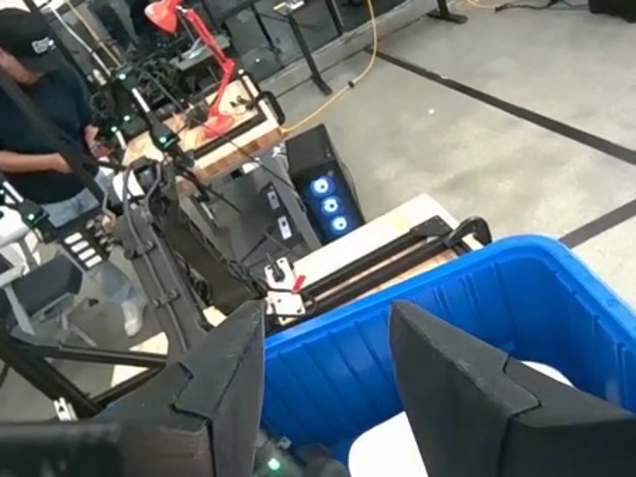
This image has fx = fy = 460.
How much depth separates the spot at x=390, y=449 from the spot at x=435, y=35? Round it. Tell me briefly. Answer: 3.9 m, approximately.
How far does the person at x=28, y=116 lie from the point of view of this shot? Round it. Tell me briefly. Answer: Estimated at 1.6 m.
Checking: how far is the spot at x=467, y=20 from my camera right now? Round it. Tell me briefly. Answer: About 4.4 m.
From where this photo was taken, how far away is the spot at x=116, y=299? Round it. Tell me briefly. Answer: I'd estimate 2.6 m.
Report the depth value at the spot at x=265, y=248. Round it. Tell me briefly. Answer: 2.2 m or so.
